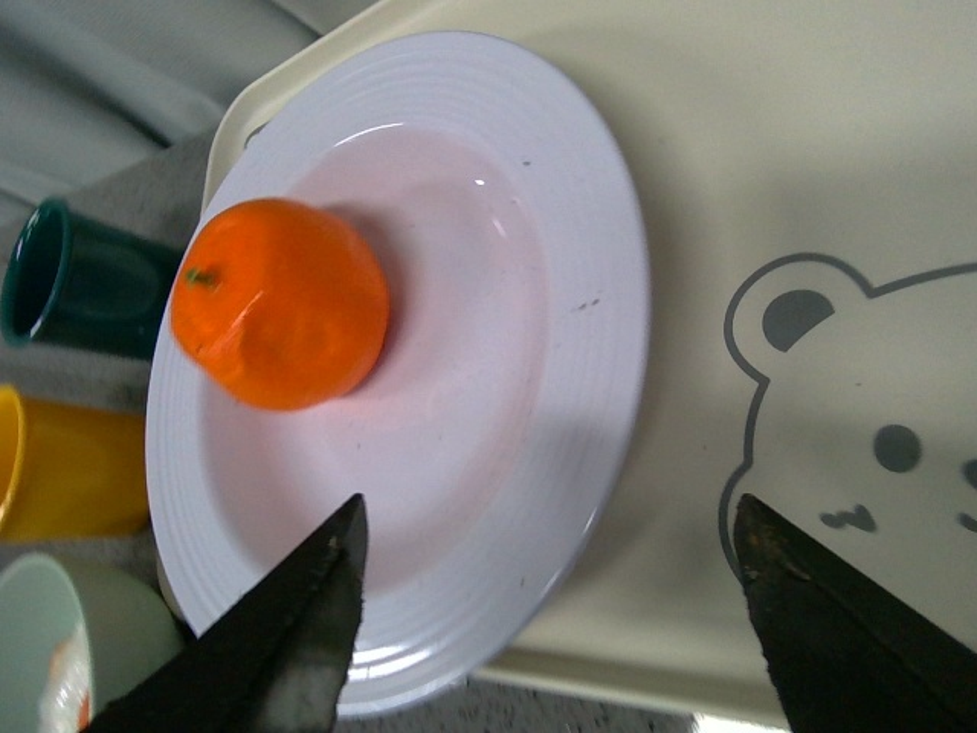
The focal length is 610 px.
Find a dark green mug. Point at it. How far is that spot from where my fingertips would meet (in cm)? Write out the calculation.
Where the fingertips would meet: at (536, 510), depth: about 10.0 cm
Dark green mug: at (86, 283), depth: about 27.1 cm
Ahead = object depth - fingertip depth = 27.1 - 10.0 = 17.1 cm
Right of the fingertips: about -18.9 cm
Down from the fingertips: about -6.3 cm
Straight-line distance = sqrt(ahead^2 + right^2 + down^2) = sqrt(17.1^2 + (-18.9)^2 + (-6.3)^2) = 26.3 cm
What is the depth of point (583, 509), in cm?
14.2
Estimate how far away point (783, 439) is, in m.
0.142
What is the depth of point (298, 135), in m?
0.259
